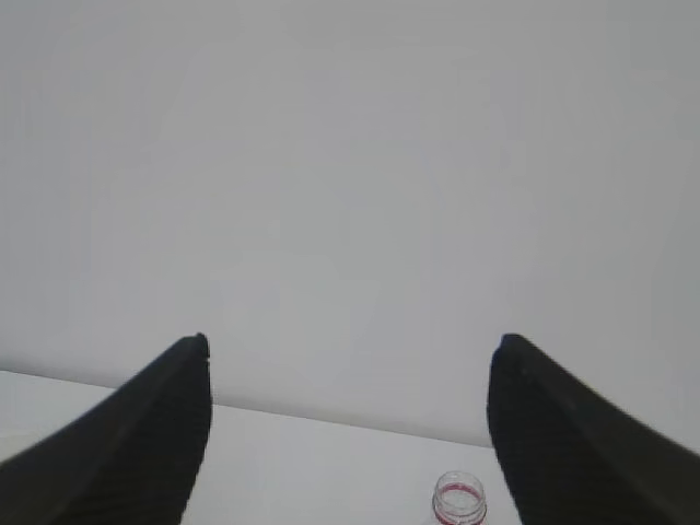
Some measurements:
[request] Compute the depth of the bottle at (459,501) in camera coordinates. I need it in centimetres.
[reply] 32
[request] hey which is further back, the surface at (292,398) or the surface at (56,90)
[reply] surface at (292,398)
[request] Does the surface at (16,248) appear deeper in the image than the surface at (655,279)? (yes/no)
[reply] yes
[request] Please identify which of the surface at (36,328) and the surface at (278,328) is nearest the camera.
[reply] surface at (278,328)
